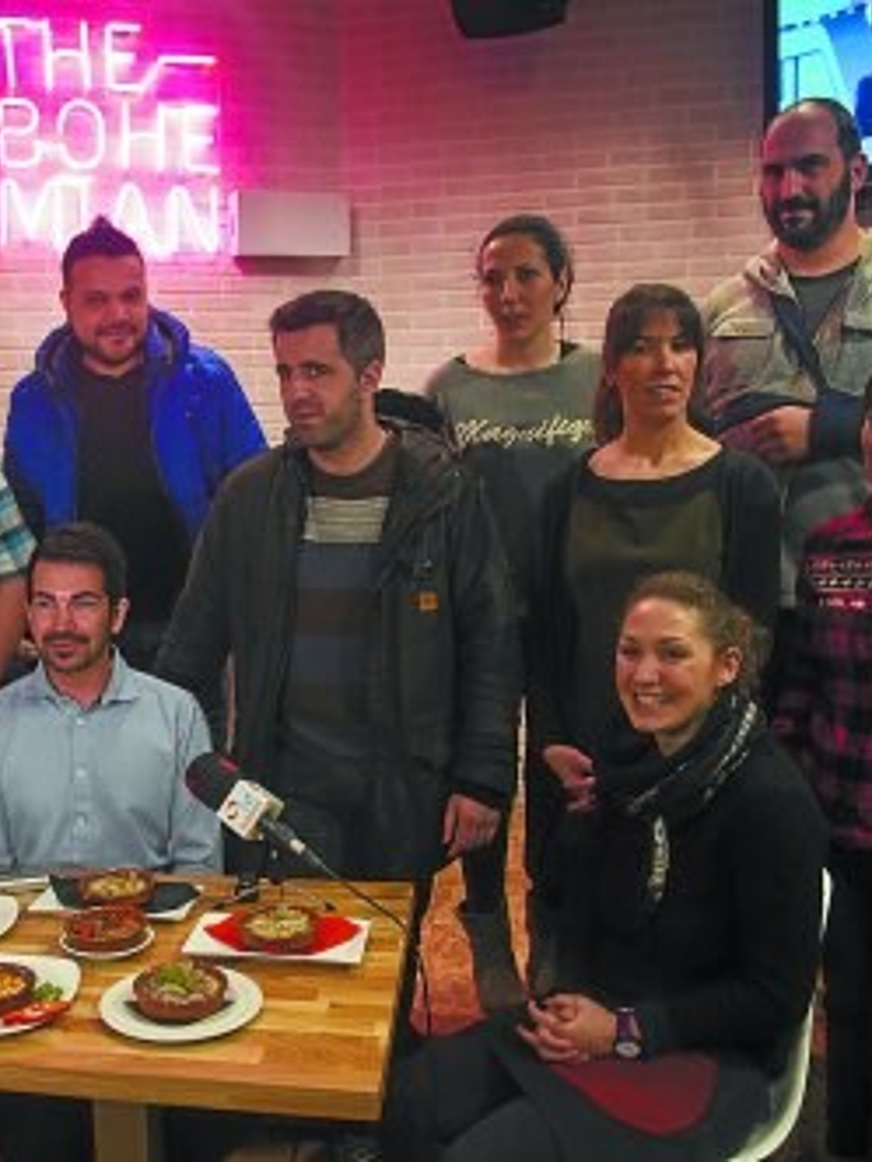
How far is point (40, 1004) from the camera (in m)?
1.749
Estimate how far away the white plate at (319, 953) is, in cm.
191.5
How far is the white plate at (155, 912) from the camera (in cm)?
213.3
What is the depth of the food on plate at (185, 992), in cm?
174.3
